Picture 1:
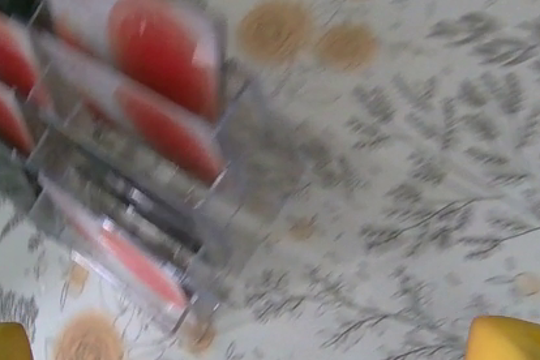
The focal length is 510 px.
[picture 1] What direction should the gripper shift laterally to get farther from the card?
right

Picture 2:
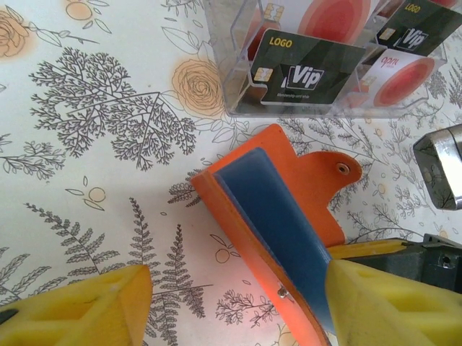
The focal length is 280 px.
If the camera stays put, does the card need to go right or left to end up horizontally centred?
left

